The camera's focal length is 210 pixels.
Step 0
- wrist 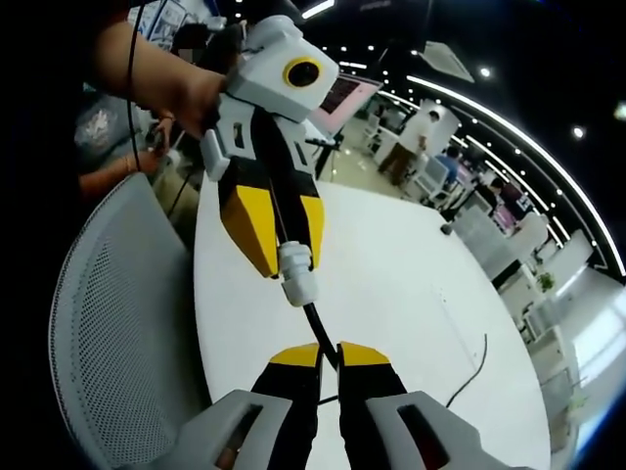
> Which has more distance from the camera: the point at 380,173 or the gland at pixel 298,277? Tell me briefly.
The point at 380,173 is further away.
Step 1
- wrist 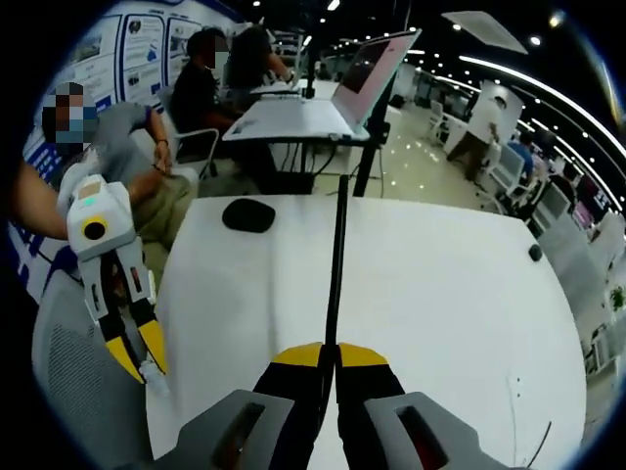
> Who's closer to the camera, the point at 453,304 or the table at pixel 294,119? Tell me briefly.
Looks like the point at 453,304.
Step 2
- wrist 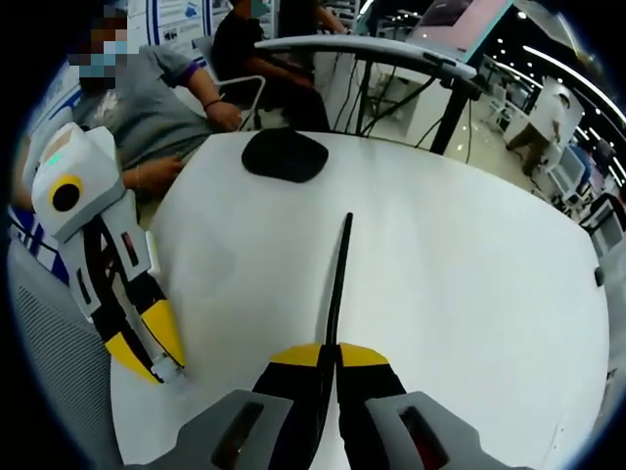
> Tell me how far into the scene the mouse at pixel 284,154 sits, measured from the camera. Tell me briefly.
209 mm.
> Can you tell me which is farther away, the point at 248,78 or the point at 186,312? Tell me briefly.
The point at 248,78 is further away.
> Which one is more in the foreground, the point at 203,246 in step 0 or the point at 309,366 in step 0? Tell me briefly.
The point at 309,366 in step 0 is in front.
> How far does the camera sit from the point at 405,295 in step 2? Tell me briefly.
155 mm.
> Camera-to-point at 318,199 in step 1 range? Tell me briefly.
Somewhere near 428 mm.
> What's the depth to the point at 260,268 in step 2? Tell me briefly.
Estimated at 162 mm.
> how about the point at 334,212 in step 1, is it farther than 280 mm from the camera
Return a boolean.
True
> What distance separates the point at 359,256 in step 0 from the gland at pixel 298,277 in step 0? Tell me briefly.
Roughly 402 mm in a straight line.
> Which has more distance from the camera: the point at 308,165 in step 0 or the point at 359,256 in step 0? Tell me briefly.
The point at 359,256 in step 0 is further.
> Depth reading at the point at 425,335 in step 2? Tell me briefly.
138 mm from the camera.
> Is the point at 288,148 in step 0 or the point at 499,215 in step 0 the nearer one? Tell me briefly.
The point at 288,148 in step 0 sits closer.
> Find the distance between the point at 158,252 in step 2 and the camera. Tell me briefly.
It's 163 mm away.
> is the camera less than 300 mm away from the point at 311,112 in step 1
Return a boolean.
False
